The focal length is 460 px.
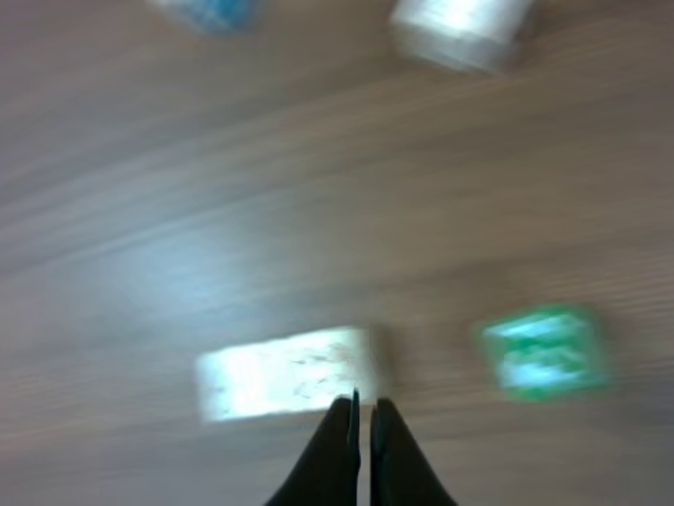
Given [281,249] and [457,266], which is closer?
[457,266]

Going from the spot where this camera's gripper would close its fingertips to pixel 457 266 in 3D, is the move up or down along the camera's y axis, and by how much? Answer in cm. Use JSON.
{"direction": "up", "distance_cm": 2.9}

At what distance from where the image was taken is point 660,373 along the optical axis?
0.171 m

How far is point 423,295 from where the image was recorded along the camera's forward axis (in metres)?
0.201

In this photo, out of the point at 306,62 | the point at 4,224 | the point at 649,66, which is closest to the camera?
the point at 649,66

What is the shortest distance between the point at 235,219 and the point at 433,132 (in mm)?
106

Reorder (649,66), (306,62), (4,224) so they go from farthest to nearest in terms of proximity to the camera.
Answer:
(4,224), (306,62), (649,66)

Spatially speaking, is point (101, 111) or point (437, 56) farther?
point (101, 111)

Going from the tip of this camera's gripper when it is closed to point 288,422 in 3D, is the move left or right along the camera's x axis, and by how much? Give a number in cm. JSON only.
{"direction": "left", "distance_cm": 2.8}

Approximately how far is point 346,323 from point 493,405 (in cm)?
7.3

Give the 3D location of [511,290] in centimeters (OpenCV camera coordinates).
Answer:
(7.5, 1.6, 19.0)

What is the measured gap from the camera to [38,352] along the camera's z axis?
26.1 cm

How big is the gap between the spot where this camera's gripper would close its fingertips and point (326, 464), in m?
0.031

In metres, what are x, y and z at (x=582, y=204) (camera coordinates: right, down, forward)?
(0.104, -0.020, 0.186)

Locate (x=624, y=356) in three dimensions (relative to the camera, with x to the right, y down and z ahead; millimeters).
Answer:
(116, 42, 175)

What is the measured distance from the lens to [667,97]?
18.0 centimetres

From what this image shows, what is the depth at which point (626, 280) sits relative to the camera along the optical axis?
0.178 metres

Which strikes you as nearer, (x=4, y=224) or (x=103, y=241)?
(x=103, y=241)

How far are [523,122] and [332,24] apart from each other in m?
0.107

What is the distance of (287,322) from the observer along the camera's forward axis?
219mm

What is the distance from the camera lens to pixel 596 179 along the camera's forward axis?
185mm

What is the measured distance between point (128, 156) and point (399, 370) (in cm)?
18.5

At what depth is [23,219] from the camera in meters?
0.274

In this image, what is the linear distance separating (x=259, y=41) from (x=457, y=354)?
0.611ft

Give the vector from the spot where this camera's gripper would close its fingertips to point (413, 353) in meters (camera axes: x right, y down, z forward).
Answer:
(0.028, 0.010, 0.106)

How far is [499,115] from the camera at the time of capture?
0.200 m

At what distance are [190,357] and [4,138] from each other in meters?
0.184
